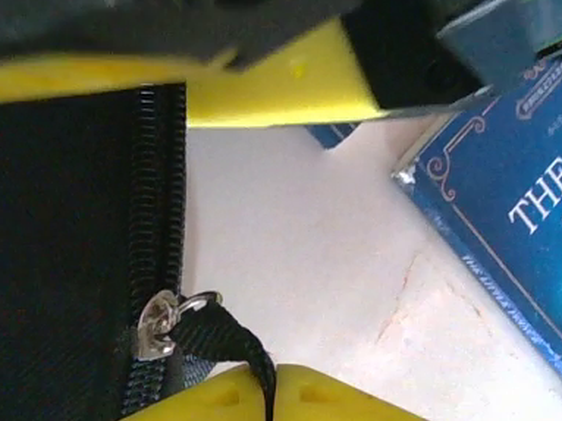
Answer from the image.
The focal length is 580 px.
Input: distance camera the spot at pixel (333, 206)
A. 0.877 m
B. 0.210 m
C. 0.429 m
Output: B
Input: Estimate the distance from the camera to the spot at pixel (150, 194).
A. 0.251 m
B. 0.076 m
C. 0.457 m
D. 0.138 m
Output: D
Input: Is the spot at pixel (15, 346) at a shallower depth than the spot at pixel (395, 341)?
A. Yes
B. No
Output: A
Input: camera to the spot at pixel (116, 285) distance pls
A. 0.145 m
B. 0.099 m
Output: A
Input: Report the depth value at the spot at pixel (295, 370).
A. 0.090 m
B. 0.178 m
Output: A
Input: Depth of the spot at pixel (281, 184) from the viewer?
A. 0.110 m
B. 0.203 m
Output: B
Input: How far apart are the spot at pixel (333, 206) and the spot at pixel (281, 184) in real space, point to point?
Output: 0.022 m
